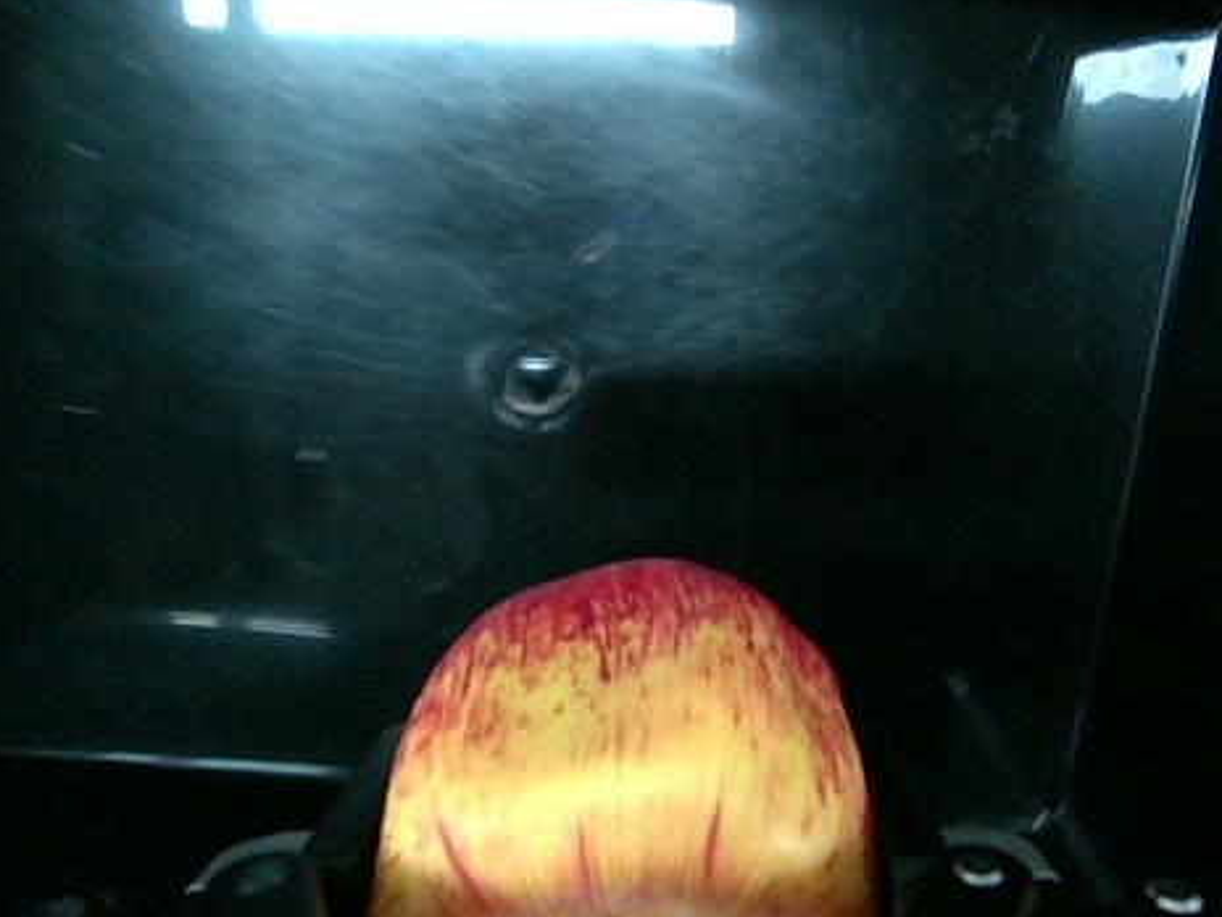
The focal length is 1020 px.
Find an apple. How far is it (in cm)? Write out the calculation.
Pixel: (628, 820)
Opposite edges: (391, 781), (862, 781)
Size in pixels = 862 - 391 = 471 px
True size ≈ 5.7 cm
Depth = focal length × true size / size in pixels = 1020 × 5.7 / 471 = 12.3 cm
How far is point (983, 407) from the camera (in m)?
0.249
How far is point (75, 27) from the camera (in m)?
0.222
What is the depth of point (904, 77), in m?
0.235
